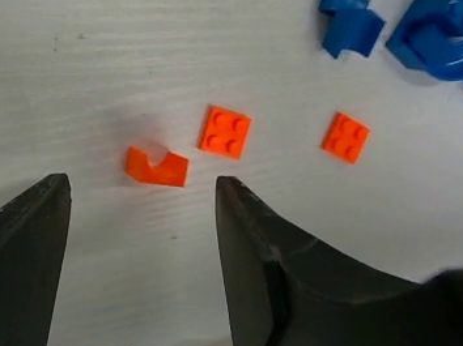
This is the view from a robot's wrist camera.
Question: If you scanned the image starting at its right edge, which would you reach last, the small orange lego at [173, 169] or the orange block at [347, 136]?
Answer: the small orange lego

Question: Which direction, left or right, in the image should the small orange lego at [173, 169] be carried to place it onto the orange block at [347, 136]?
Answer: right

